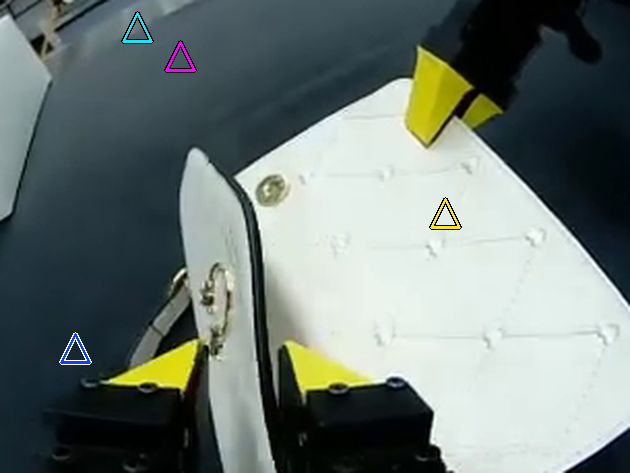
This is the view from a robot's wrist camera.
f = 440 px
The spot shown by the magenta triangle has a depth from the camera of 19.0 inches.
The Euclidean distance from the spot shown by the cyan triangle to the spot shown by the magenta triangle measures 9.0 inches.
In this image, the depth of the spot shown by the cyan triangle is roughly 24.5 inches.
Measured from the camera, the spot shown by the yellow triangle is 7.0 inches away.
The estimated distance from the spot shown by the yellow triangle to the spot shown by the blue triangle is 9.5 inches.
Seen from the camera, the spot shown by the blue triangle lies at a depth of 10.1 inches.
